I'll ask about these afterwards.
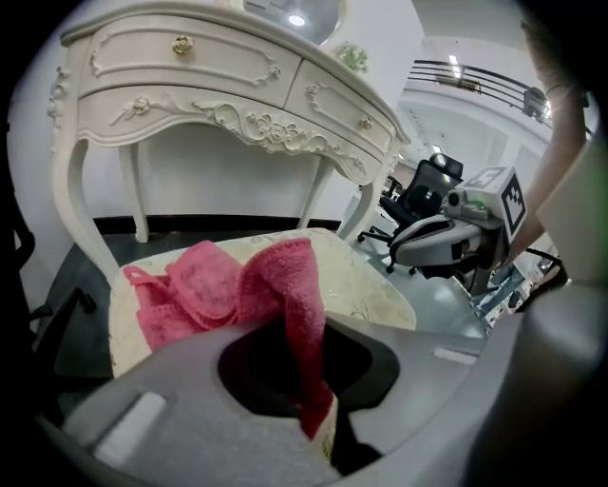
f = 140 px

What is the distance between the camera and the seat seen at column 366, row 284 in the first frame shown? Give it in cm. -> 19.0 cm.
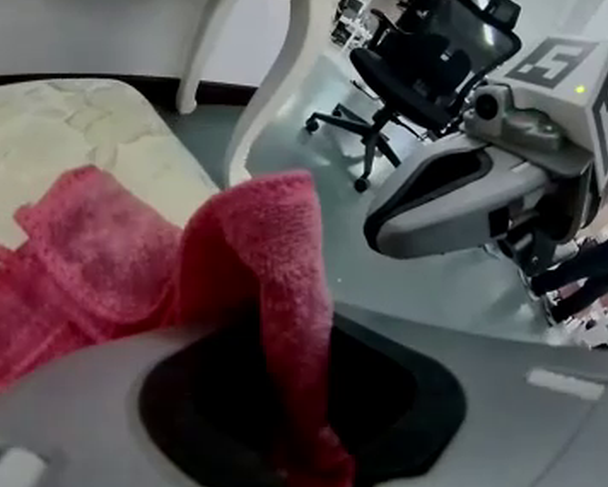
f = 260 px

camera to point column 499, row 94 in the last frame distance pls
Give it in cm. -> 13.0 cm.
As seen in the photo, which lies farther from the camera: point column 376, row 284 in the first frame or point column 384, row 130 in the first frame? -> Point column 384, row 130 in the first frame.
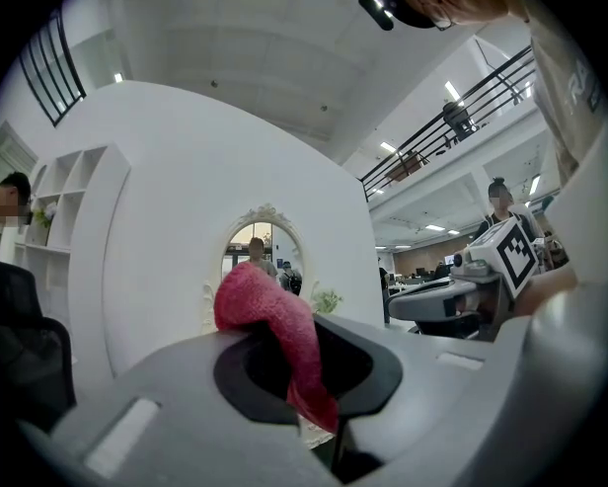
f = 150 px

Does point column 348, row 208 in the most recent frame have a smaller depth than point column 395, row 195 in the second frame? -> No.
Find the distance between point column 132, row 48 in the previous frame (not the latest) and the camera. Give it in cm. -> 50.8 cm.
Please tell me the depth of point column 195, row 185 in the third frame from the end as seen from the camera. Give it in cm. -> 57.5 cm.
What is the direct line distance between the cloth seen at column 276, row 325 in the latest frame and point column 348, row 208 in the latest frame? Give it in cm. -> 134.6 cm.
